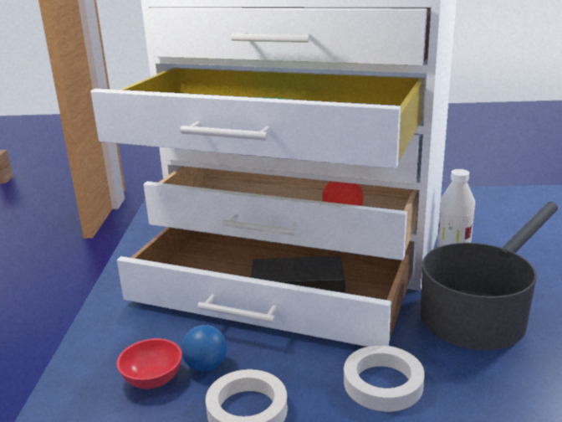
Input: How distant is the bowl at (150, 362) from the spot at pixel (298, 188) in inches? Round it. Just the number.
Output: 19
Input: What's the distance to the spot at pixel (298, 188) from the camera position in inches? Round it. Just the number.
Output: 49
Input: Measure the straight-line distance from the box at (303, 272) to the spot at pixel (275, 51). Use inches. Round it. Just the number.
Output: 15
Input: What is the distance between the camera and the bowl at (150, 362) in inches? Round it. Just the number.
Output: 36
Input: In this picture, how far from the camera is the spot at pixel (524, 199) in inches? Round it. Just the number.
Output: 56
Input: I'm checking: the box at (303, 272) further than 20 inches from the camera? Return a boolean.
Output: true
